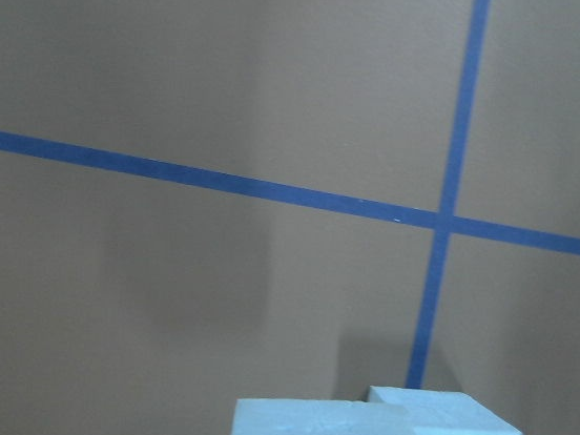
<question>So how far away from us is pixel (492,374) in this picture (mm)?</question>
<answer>291 millimeters</answer>
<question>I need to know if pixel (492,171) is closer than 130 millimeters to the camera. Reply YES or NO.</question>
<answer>NO</answer>
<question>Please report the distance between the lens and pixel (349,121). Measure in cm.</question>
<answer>28.2 centimeters</answer>
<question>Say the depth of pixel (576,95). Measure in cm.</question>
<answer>29.7 centimeters</answer>
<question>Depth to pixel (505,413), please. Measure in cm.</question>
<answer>29.2 centimeters</answer>
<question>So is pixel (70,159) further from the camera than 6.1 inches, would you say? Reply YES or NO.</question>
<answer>YES</answer>
